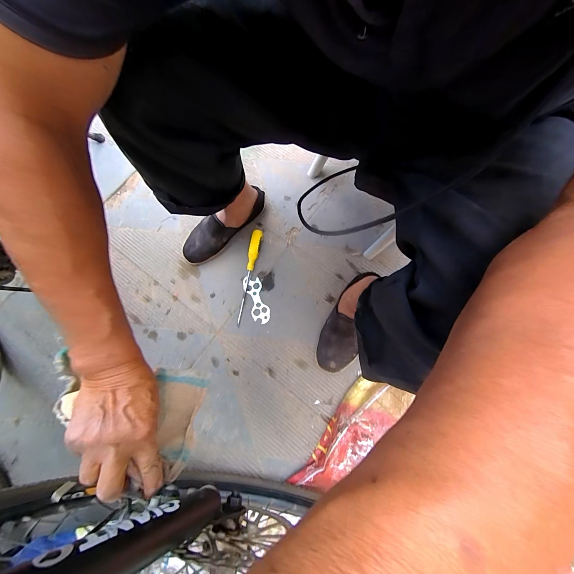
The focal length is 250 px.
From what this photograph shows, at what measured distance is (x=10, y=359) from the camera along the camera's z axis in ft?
2.010

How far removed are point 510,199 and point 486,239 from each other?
0.060 m

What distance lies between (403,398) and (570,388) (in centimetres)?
50.9

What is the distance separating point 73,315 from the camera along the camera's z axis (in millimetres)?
235

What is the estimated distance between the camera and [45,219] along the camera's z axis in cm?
19.9

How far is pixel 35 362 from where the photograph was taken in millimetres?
617

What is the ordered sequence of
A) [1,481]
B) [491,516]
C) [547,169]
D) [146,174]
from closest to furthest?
1. [491,516]
2. [547,169]
3. [146,174]
4. [1,481]

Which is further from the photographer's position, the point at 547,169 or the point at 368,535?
the point at 547,169

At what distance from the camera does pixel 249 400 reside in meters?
0.593

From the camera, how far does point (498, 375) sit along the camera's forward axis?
8.9 cm

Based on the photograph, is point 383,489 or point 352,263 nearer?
point 383,489

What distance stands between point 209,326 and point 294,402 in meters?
0.275

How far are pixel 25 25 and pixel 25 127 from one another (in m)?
0.059

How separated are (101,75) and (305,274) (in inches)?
20.38

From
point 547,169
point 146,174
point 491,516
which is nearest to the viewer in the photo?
point 491,516

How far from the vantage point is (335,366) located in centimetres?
57.6

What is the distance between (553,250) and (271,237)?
597 mm

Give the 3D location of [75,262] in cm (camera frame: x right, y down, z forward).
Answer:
(-18.7, -2.2, 22.4)

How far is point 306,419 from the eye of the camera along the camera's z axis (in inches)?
22.94

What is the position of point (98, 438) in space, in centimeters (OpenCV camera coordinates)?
(-18.3, 14.7, 24.6)

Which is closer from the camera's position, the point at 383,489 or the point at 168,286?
the point at 383,489

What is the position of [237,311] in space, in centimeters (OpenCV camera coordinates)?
(-12.4, 6.2, 63.7)

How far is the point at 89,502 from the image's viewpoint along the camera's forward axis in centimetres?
38.3
